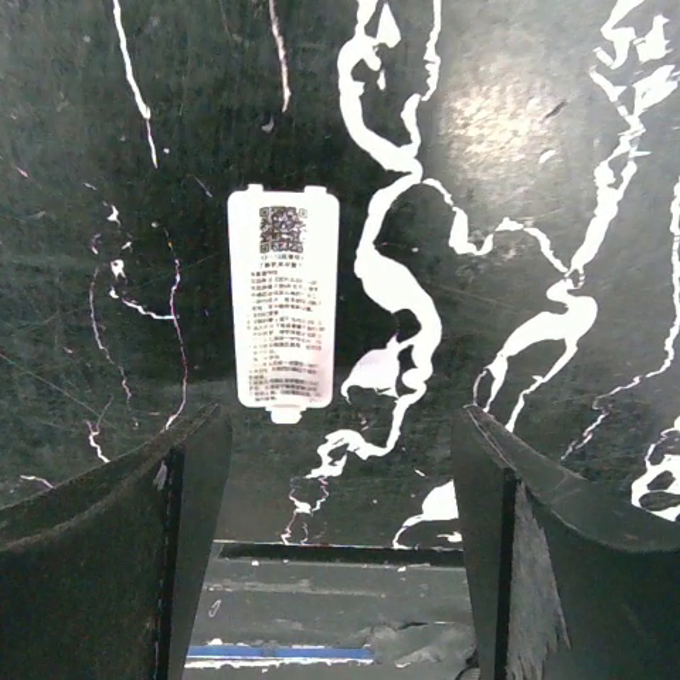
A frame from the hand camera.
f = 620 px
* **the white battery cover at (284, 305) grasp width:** 2.5 cm
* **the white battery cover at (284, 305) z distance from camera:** 15.0 cm
